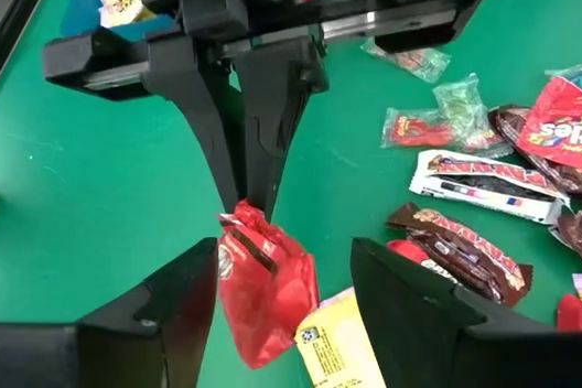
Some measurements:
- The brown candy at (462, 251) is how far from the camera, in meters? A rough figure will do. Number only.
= 0.23
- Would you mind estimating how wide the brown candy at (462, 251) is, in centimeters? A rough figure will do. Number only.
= 3
